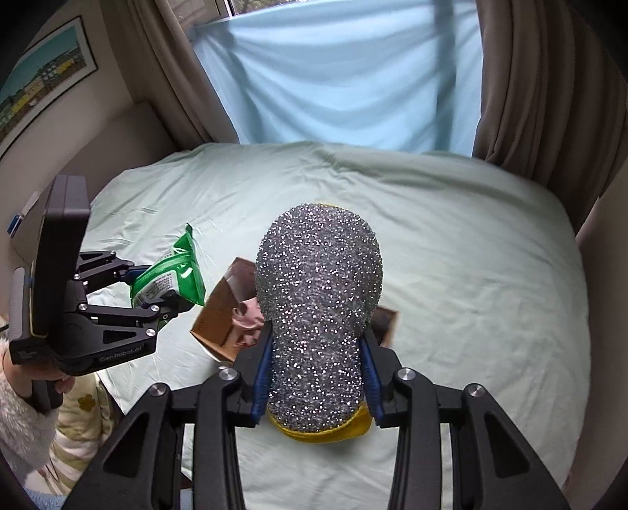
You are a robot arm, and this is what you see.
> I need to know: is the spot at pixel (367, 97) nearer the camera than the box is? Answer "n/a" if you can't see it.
no
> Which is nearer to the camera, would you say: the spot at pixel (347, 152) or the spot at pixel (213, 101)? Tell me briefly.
the spot at pixel (347, 152)
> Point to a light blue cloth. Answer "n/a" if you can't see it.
(345, 79)
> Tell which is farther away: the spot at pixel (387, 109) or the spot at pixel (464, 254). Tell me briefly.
I think the spot at pixel (387, 109).
